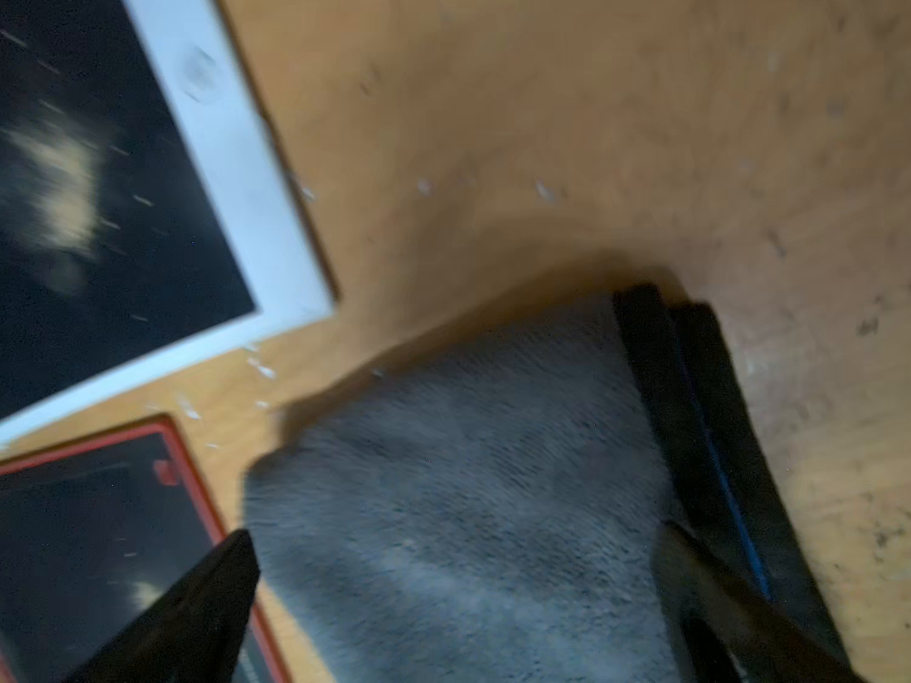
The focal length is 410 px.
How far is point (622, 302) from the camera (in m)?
0.107
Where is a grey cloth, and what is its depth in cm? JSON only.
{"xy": [455, 517], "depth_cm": 12.3}
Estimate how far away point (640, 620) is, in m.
0.114
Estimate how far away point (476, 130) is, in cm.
11.4
